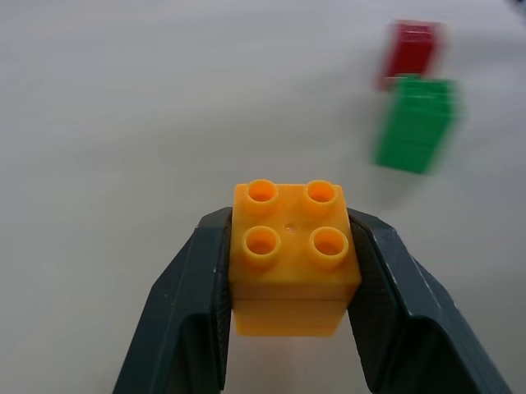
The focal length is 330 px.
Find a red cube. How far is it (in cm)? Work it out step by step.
Position in the image: (412, 55)
Edge pixels: (390, 50), (431, 62)
Size in the image = sqrt((431 - 390)^2 + (62 - 50)^2) = 43 px
Actual size ≈ 2.8 cm
Depth = focal length * actual size / size in the image = 330 * 2.8 / 43 = 21.5 cm
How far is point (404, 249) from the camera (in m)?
0.071
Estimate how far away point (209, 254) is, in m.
0.070
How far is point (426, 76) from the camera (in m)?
0.221
